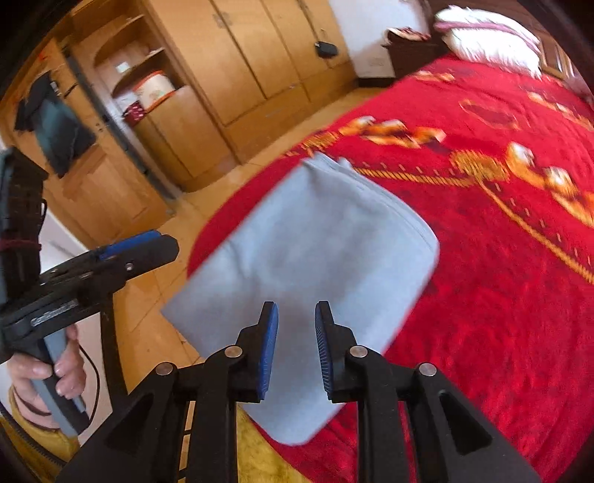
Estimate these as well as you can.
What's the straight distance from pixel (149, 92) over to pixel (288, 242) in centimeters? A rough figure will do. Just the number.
160
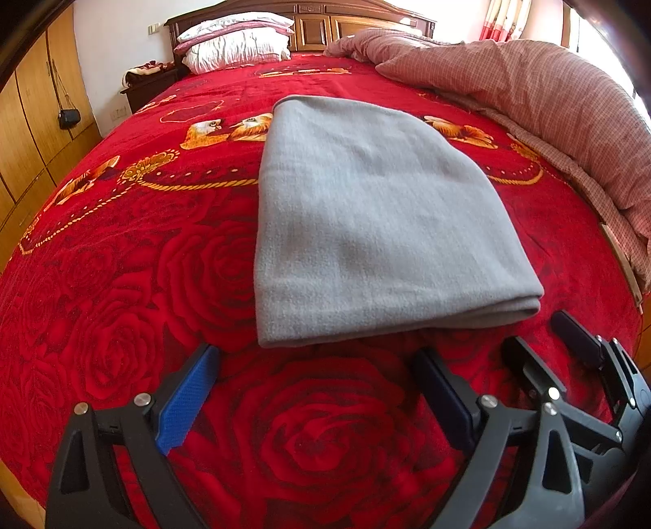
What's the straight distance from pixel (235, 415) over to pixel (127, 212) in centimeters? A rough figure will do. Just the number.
20
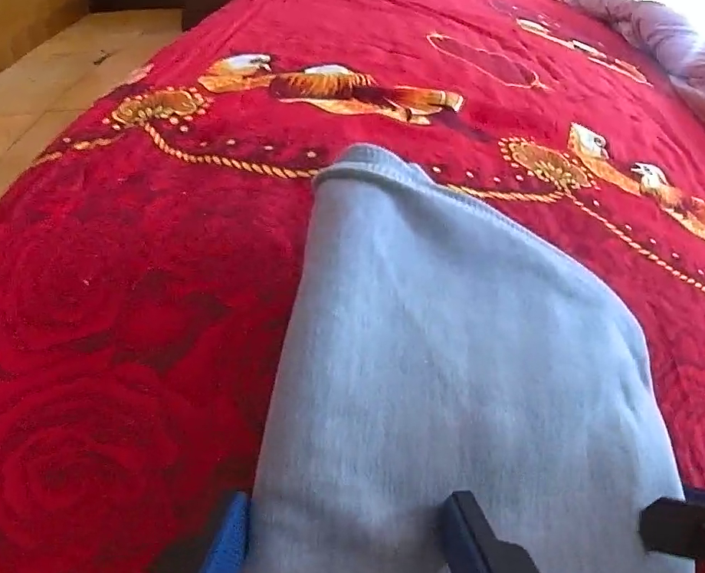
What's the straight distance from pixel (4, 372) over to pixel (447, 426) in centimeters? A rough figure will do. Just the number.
17
